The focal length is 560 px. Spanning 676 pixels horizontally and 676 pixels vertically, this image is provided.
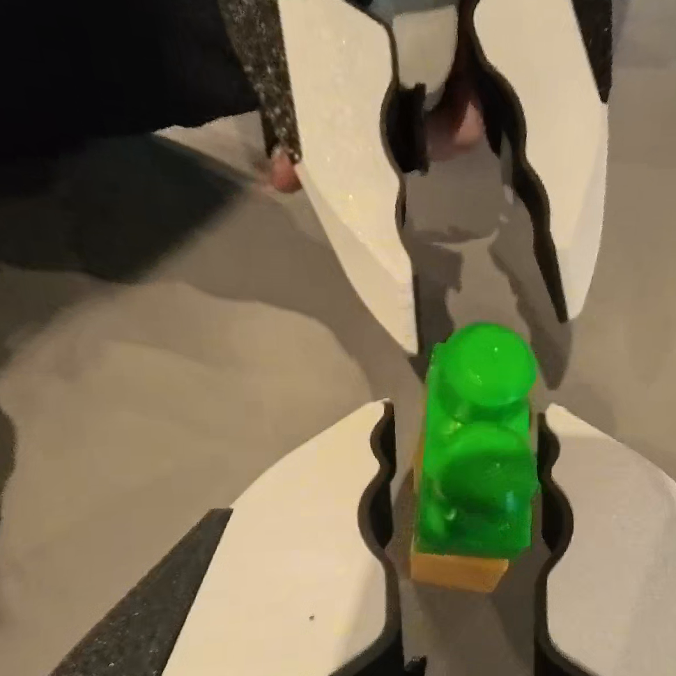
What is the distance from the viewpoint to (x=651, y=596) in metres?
0.063

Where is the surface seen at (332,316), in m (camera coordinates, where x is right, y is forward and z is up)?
(0.001, 0.273, 0.007)

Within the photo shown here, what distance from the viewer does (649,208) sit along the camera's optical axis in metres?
0.296

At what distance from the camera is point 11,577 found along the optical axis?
21.8 cm

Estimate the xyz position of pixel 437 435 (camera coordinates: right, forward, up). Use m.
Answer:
(0.026, 0.142, -0.026)

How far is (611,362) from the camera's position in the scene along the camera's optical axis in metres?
0.241

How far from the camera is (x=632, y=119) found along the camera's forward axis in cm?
33.9

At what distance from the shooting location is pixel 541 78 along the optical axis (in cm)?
15.5

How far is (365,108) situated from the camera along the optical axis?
0.525 ft

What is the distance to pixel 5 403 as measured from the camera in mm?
263

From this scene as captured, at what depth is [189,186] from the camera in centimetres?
33.1

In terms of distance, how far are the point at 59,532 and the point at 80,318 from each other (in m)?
0.098

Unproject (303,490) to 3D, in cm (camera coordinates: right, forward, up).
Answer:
(-0.5, 9.7, -2.7)
